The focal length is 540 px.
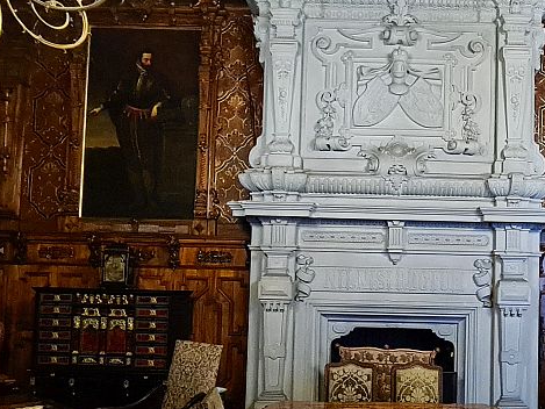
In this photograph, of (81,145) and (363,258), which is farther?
(81,145)

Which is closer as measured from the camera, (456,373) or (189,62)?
(456,373)

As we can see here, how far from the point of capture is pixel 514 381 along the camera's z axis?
182 inches

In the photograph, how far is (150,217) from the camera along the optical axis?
6.38 meters

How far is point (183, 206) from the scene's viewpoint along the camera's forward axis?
6.33 metres

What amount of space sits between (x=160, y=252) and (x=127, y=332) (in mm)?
979

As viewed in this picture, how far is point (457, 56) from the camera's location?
5.47 meters

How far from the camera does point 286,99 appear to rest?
560cm

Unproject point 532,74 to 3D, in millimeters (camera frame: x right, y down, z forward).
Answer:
(2647, -1325, 5210)

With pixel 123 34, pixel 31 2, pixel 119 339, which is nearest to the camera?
pixel 31 2

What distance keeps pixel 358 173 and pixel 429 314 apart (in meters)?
1.56

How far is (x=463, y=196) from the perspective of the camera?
5.01 meters

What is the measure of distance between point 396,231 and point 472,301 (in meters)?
1.01

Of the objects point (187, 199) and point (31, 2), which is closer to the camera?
point (31, 2)

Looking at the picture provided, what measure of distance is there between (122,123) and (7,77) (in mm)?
1369

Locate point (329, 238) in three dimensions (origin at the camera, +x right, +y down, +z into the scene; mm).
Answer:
(577, 346, 5246)

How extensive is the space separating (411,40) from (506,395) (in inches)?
146

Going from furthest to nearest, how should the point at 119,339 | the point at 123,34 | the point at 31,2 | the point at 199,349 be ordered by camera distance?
the point at 123,34 → the point at 119,339 → the point at 199,349 → the point at 31,2

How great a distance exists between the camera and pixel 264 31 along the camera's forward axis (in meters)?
5.85

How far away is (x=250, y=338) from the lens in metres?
5.30

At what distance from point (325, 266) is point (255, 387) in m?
1.35

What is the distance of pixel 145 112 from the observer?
6573 millimetres

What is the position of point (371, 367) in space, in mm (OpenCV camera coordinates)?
(775, 1287, 4037)
